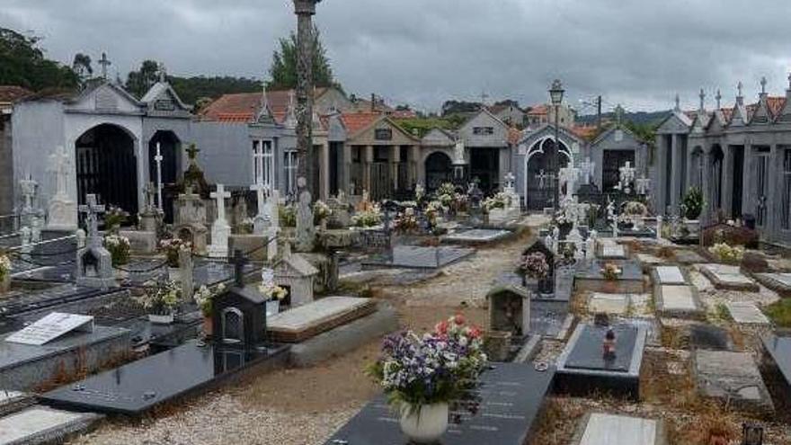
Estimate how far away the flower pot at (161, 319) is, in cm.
1154.7
